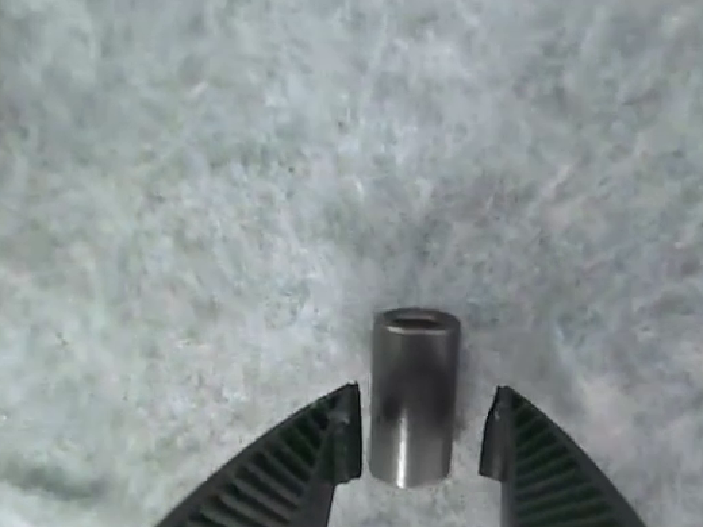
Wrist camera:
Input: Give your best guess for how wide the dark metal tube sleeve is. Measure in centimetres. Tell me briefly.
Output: The dark metal tube sleeve: about 1.7 cm.
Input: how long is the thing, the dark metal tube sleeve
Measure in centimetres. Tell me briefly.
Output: About 3.6 cm, I think.
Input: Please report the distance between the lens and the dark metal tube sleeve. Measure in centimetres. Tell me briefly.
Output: Somewhere near 11.9 cm.
